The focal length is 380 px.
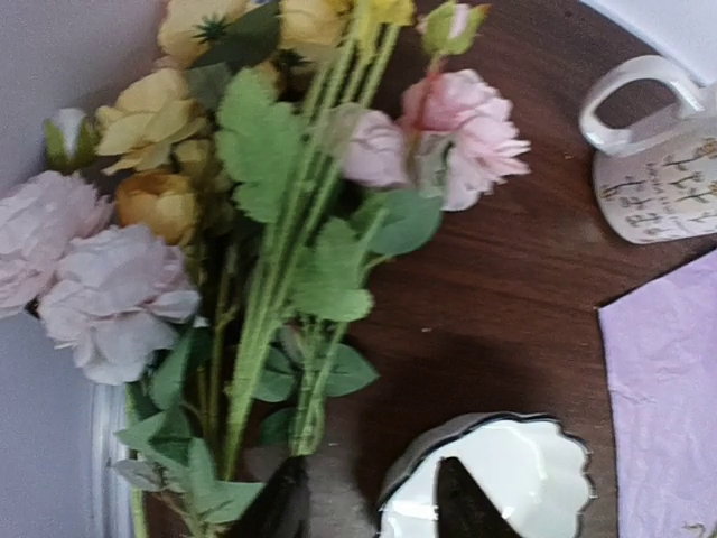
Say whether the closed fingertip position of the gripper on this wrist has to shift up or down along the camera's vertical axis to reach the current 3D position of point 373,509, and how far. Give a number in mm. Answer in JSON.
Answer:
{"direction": "down", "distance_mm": 91}

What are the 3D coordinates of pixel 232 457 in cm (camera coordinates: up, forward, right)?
(-9.1, 17.1, -7.0)

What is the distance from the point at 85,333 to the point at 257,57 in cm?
14.8

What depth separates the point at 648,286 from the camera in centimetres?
24.2

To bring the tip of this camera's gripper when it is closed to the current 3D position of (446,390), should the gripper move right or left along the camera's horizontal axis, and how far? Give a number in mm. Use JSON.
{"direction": "right", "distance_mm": 46}

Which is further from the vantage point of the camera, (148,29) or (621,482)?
(621,482)

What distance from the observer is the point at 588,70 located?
0.246 meters

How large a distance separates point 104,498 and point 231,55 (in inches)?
11.67

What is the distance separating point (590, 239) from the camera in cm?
23.6

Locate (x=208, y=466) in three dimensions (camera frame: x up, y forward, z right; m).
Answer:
(-0.079, 0.138, -0.068)

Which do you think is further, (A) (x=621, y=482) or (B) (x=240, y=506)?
(A) (x=621, y=482)

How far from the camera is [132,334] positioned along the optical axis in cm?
12.9

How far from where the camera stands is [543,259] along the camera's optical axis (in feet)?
0.752

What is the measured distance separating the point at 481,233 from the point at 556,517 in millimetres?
194

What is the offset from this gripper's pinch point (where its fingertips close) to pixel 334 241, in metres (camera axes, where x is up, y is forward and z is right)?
(0.069, 0.064, -0.015)

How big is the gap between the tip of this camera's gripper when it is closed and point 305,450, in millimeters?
107

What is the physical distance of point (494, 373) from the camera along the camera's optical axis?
0.726 feet

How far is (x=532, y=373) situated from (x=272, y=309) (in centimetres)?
17.0

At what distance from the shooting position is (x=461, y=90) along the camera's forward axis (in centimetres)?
15.8

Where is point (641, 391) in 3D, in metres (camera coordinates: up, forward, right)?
(-0.089, 0.238, 0.218)

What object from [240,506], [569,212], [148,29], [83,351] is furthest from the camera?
[569,212]

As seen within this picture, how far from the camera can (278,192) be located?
0.146 metres

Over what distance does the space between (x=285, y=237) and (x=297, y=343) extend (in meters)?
0.058

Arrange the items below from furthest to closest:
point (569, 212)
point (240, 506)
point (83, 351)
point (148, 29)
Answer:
point (569, 212), point (148, 29), point (240, 506), point (83, 351)

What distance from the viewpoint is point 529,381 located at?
0.737 ft

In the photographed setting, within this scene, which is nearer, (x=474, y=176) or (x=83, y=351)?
(x=83, y=351)

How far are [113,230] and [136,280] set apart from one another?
0.022 metres
